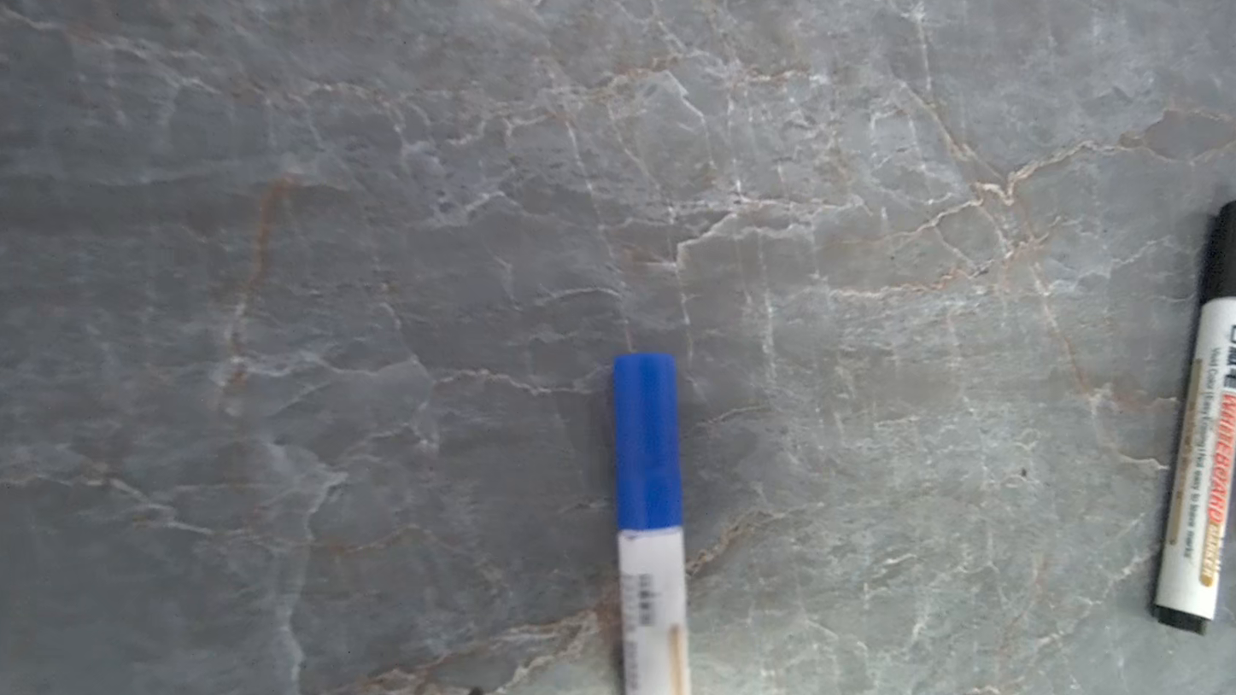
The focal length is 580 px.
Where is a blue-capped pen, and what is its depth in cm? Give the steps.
Position in the image: (648, 582)
Edges: (619, 645), (687, 642)
Size in the image = sqrt((687 - 619)^2 + (645 - 642)^2) = 68 px
True size ≈ 1.4 cm
Distance = focal length * true size / size in the image = 580 * 1.4 / 68 = 11.9 cm
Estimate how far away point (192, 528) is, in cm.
10.1
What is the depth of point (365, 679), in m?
0.110
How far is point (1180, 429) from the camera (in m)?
0.195
